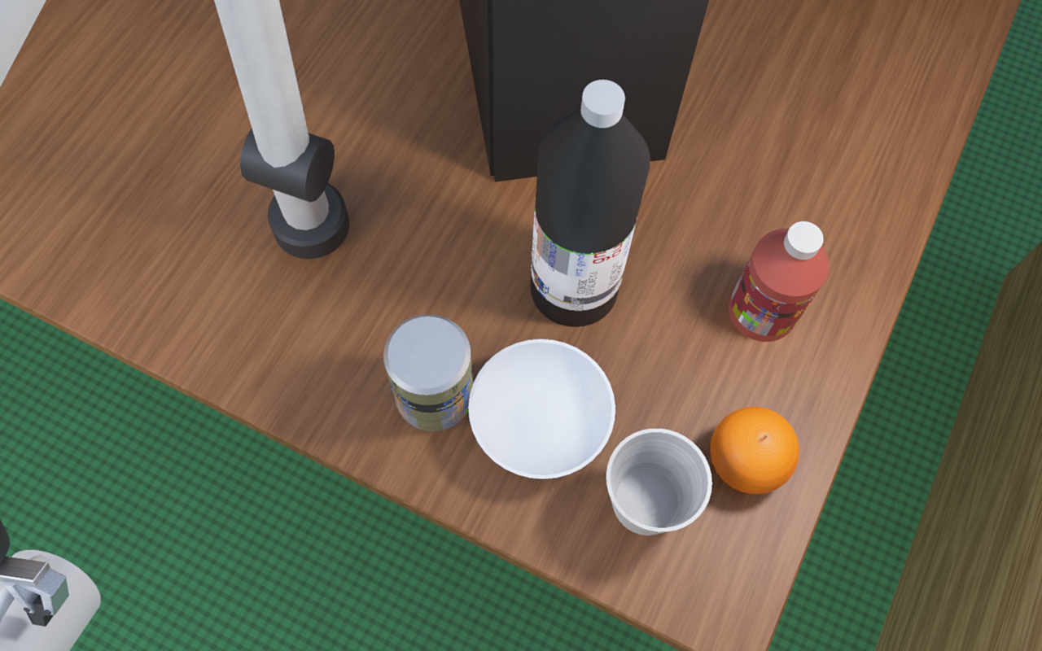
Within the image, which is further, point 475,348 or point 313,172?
point 475,348

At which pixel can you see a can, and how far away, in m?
[430, 371], 0.837 m

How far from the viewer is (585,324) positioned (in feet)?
3.190

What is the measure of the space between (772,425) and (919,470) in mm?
829

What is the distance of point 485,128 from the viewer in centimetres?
101.7

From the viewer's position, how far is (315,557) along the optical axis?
4.925ft

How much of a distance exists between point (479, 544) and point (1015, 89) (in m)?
1.510

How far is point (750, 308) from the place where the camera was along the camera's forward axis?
0.931m

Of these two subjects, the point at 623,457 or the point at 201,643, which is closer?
the point at 623,457

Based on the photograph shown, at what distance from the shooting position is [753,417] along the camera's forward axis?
0.872 meters

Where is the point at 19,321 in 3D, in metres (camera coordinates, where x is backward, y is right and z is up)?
(-1.646, -0.828, 0.007)

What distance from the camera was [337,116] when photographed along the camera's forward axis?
1.069 meters

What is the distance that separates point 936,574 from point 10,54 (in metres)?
1.270

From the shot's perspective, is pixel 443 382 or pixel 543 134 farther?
pixel 543 134

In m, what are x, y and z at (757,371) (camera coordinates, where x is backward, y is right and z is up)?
(-0.961, 0.228, -0.044)

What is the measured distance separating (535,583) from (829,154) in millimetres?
777

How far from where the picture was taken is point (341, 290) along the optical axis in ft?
3.238

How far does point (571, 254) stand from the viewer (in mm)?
839
